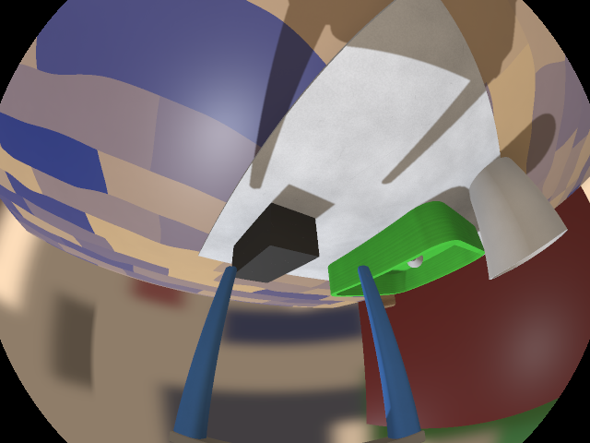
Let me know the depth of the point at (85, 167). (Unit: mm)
Roughly 87 mm.
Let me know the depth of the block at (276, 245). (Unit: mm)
Roughly 124 mm.
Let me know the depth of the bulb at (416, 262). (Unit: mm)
Roughly 214 mm.
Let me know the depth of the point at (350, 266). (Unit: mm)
Roughly 216 mm.
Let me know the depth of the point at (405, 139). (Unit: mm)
Roughly 94 mm.
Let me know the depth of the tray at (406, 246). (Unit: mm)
Roughly 152 mm.
